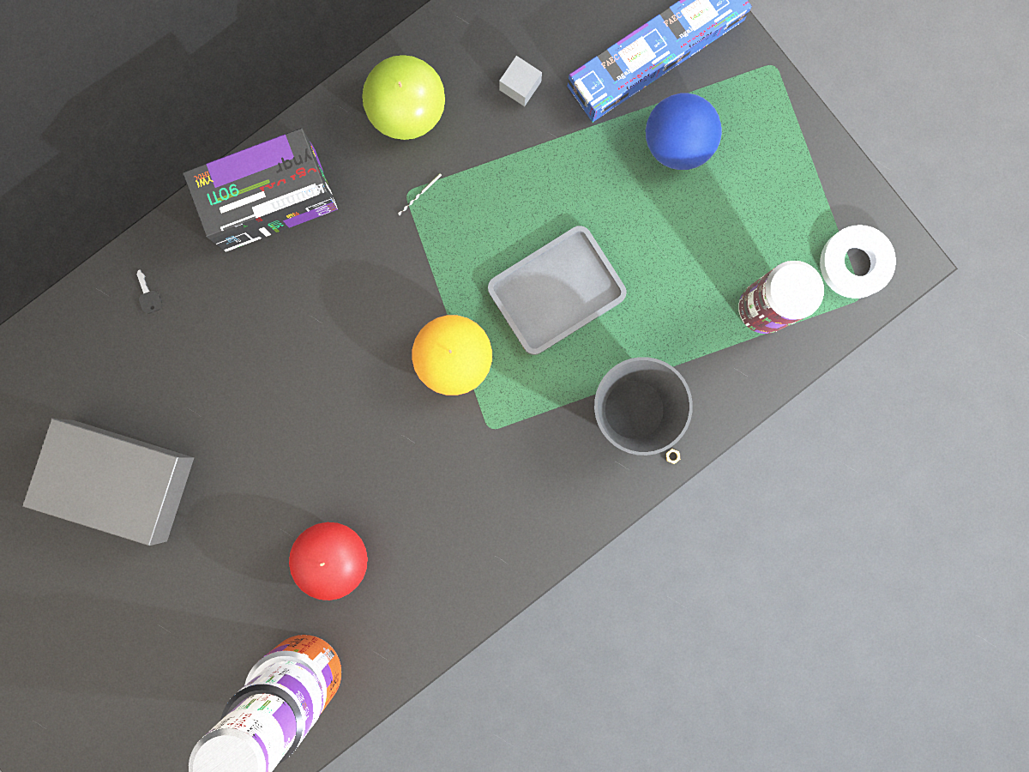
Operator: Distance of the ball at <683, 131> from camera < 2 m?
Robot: Yes
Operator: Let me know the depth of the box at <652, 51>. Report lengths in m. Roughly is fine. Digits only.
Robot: 1.2
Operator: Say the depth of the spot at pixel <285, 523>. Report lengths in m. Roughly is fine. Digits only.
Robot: 1.2
